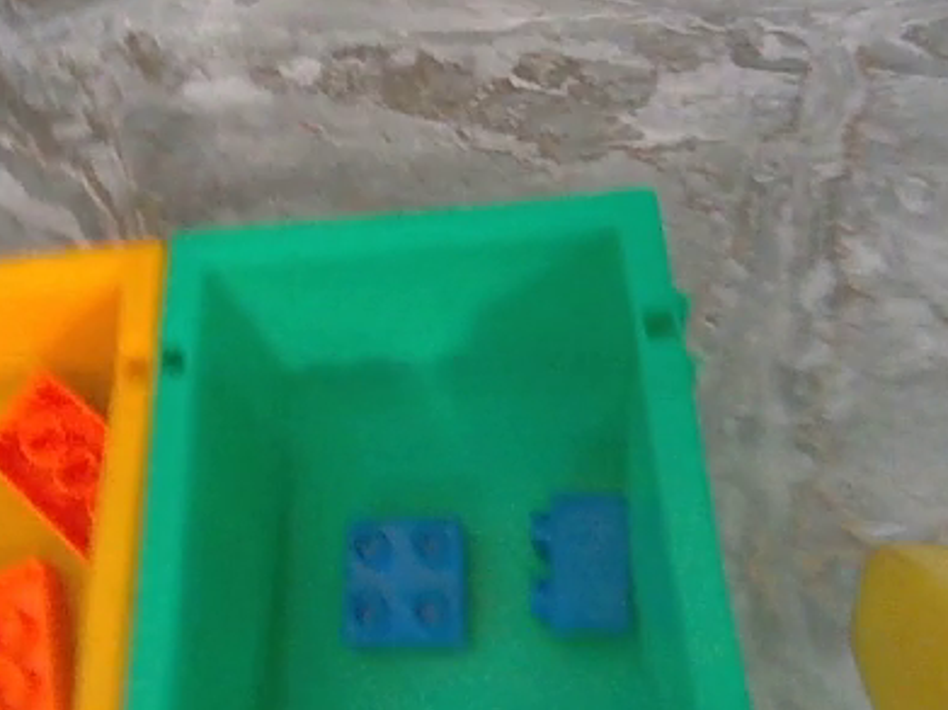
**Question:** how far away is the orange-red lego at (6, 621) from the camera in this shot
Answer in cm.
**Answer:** The orange-red lego at (6, 621) sits about 27.0cm away.

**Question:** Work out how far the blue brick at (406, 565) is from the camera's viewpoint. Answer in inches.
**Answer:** About 9.6in.

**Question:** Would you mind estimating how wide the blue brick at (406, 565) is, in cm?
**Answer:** About 3.0cm.

